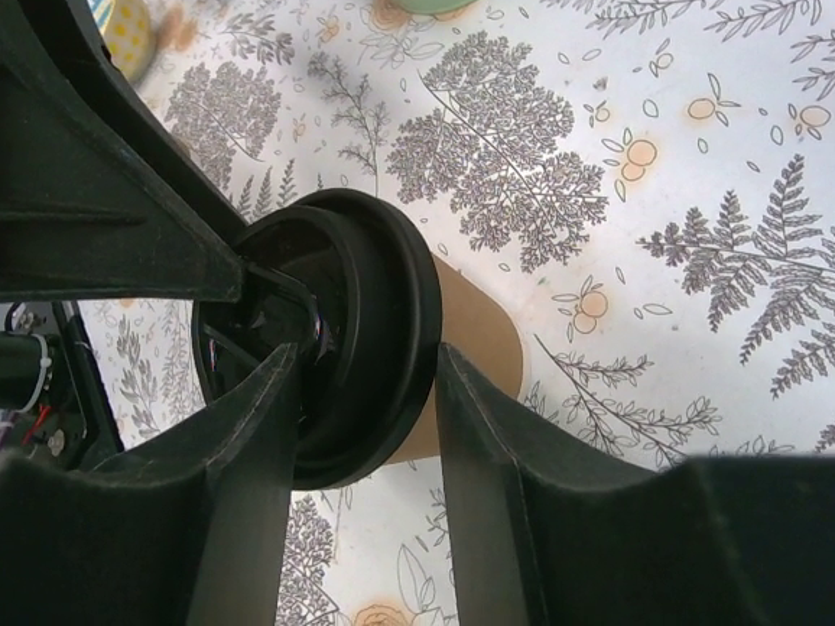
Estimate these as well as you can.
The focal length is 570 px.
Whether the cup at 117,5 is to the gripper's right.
No

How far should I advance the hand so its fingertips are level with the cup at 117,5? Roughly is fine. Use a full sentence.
Along where the gripper points, the separation between its tips and the cup at 117,5 is 39 cm.

